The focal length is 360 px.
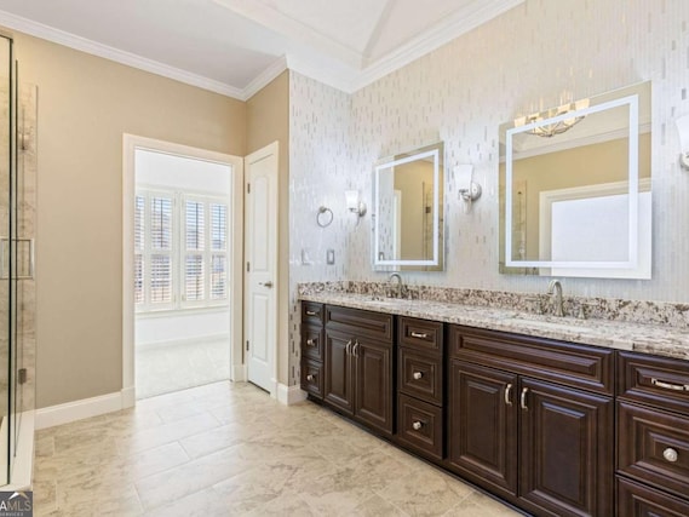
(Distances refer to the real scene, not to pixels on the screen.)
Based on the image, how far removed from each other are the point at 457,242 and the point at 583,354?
1243 millimetres

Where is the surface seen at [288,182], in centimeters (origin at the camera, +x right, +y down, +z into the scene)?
(-48, -65, 309)

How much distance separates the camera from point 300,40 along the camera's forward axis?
285 centimetres

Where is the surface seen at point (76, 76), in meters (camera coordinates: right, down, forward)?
(-2.06, -1.40, 2.77)

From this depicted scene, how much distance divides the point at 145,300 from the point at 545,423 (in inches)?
199

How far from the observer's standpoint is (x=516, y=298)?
7.51ft

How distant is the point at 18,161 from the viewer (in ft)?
8.24

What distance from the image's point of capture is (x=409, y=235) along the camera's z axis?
2.97 m

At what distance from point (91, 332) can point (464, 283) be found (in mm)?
2880

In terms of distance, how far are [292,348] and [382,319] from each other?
3.48 ft

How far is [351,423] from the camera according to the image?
2.70 m

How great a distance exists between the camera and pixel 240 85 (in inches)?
139

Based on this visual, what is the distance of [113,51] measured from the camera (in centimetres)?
291

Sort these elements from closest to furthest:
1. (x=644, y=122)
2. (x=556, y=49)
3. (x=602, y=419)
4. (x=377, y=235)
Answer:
(x=602, y=419), (x=644, y=122), (x=556, y=49), (x=377, y=235)

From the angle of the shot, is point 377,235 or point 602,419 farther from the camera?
point 377,235

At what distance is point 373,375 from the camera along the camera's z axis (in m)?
2.48

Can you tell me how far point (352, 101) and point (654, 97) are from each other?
2.35 m

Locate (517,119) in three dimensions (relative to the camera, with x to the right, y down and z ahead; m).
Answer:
(1.11, -0.89, 2.32)

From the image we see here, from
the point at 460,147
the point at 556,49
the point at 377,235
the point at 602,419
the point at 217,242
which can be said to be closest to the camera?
the point at 602,419

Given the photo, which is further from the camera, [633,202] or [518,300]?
[518,300]

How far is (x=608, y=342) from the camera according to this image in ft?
4.73

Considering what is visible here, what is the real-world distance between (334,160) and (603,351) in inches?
102

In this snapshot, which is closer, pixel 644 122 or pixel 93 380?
pixel 644 122
